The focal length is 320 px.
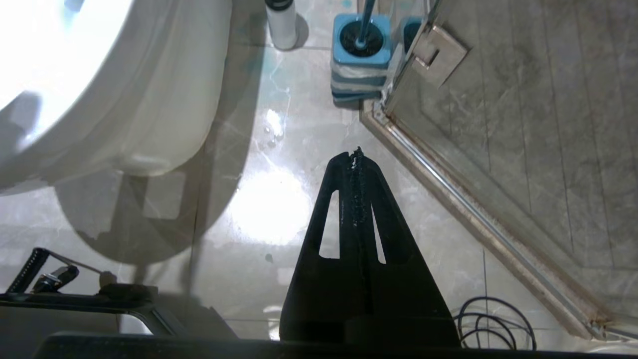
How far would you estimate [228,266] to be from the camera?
1.981 feet

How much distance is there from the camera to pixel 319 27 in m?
0.72

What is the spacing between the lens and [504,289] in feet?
1.89

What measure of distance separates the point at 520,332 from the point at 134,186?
2.552 feet

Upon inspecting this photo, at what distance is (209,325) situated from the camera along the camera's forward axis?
58.0 centimetres

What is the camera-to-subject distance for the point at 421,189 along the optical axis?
2.055ft

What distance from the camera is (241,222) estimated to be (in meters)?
0.62

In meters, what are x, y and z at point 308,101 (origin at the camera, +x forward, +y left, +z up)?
(0.677, 0.014, 0.163)

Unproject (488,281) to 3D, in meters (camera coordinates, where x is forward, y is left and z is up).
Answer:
(0.581, -0.318, -0.189)

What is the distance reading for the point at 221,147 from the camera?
2.161 ft

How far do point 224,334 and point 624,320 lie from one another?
25.88 inches

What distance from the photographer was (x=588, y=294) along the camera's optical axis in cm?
52.4

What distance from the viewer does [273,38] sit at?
67.8 centimetres

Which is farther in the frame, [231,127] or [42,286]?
[231,127]

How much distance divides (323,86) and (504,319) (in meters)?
0.57

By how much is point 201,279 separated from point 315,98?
0.42 m

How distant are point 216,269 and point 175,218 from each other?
13.1 cm

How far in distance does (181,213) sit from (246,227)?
5.20 inches

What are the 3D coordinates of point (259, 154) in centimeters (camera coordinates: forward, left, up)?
(65.2, 11.4, 4.8)

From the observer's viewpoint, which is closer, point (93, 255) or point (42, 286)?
point (42, 286)
